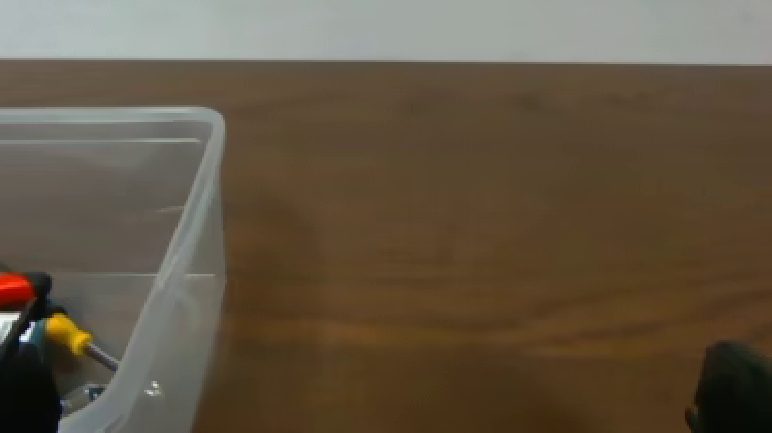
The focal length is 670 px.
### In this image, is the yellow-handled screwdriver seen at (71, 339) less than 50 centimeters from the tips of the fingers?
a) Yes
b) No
a) Yes

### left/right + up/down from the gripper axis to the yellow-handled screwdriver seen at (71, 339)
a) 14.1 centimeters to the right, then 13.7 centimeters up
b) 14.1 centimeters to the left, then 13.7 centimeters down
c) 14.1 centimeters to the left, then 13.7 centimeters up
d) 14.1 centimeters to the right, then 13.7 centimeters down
b) 14.1 centimeters to the left, then 13.7 centimeters down

